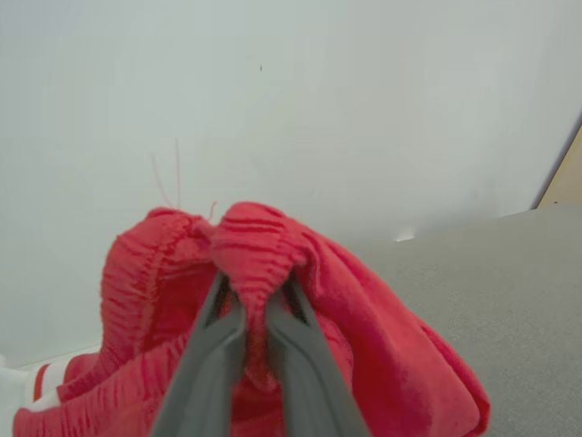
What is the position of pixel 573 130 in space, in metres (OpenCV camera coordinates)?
(1.060, -0.330, 1.561)

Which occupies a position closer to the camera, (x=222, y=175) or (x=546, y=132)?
(x=222, y=175)

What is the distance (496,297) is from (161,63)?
61.8cm

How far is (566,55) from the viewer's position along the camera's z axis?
1249 mm

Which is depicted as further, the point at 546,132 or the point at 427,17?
the point at 546,132

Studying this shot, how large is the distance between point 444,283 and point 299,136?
14.81 inches

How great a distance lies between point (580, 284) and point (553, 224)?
26.7cm

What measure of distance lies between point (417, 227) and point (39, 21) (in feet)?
3.485

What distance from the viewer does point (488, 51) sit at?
3.301ft

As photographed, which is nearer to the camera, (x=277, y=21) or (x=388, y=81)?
(x=277, y=21)

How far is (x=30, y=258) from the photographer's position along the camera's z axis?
1.836 ft

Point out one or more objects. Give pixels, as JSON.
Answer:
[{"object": "clothing", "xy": [373, 346]}]

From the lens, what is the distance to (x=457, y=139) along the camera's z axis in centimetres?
111.7

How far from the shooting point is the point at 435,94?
96.8 centimetres

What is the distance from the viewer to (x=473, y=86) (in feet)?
3.412

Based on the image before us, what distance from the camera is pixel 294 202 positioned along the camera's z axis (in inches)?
33.59

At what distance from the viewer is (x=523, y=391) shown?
1.564 feet

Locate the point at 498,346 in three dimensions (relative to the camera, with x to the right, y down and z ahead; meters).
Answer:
(0.273, 0.169, 0.531)
